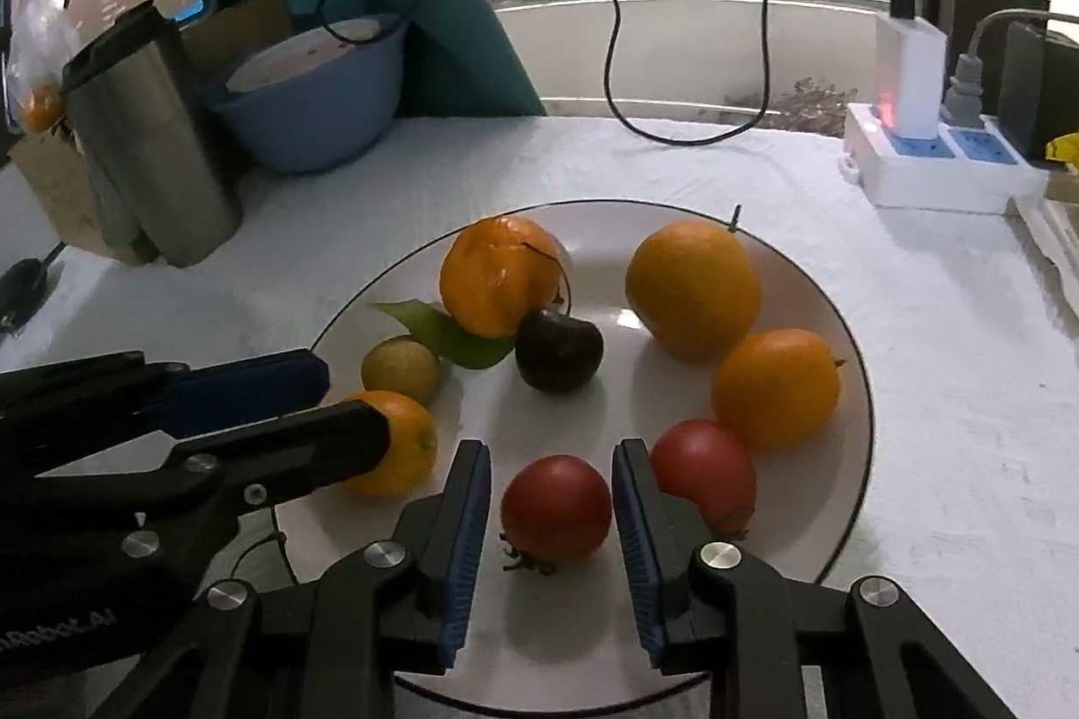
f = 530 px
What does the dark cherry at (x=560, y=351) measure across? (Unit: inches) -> 1.1 inches
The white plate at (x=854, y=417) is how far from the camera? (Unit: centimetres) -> Around 11.8 centimetres.
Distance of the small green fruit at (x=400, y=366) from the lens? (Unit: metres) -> Around 0.164 metres.
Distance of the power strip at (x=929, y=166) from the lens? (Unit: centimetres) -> The depth is 19.5 centimetres.
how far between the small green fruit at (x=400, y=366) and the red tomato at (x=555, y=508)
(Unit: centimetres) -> Best guess: 7.9 centimetres.
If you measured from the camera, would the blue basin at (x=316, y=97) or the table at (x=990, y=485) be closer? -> I'd say the table.
